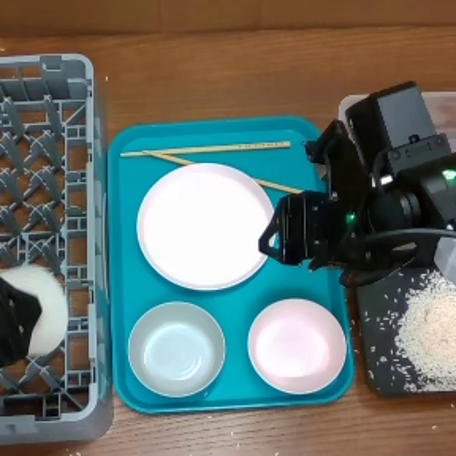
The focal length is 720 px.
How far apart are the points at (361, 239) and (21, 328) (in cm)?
30.3
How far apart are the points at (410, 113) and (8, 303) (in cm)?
35.3
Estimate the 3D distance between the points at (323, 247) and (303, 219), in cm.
3.3
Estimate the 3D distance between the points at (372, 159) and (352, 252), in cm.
9.7
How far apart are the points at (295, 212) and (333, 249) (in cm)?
5.0
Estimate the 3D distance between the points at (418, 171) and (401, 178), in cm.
1.9
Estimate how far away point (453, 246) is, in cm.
50.0
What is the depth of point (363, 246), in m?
0.644
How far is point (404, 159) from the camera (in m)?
0.571
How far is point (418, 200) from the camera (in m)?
0.523
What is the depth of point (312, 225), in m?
0.664
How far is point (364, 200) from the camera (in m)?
0.637
